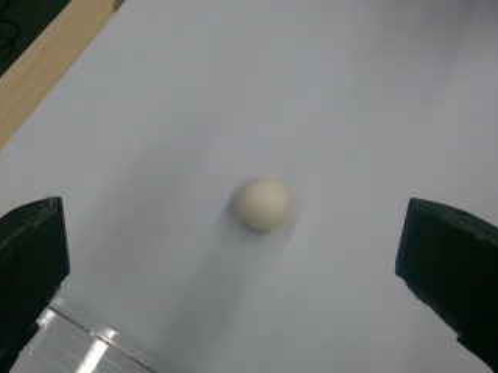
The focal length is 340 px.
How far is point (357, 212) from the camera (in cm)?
26.2
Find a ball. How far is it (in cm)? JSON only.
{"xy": [262, 204], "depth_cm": 23.6}
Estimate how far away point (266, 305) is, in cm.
24.2
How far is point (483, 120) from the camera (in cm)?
28.1
